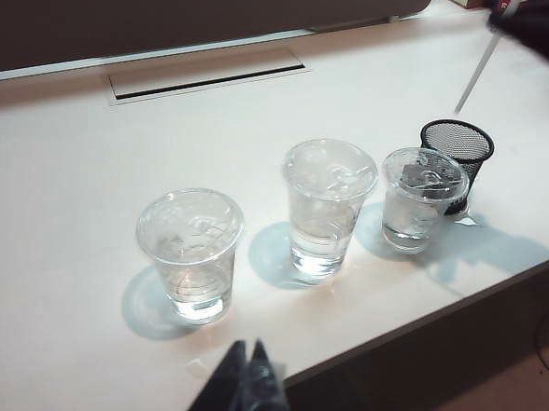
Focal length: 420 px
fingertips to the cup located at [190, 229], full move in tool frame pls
Left 8.4 cm, then down 14.1 cm, then forward 25.4 cm

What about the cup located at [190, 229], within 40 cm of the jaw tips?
Yes

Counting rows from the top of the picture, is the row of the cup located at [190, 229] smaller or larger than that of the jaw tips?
Smaller

